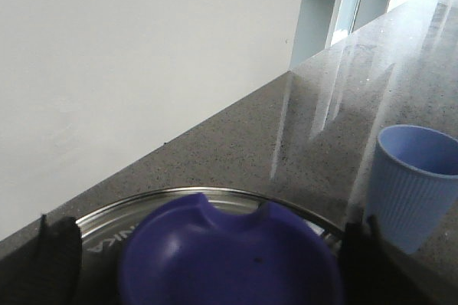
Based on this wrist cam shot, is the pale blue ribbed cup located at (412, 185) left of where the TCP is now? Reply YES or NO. NO
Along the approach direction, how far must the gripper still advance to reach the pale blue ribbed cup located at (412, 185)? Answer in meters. 0.186 m
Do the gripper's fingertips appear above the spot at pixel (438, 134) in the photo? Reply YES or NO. NO
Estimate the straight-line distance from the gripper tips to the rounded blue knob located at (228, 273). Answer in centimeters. 1.0 cm
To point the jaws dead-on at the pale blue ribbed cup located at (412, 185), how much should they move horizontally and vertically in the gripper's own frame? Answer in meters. right by 0.170 m / down by 0.077 m
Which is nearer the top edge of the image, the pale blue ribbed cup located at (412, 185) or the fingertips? the pale blue ribbed cup located at (412, 185)
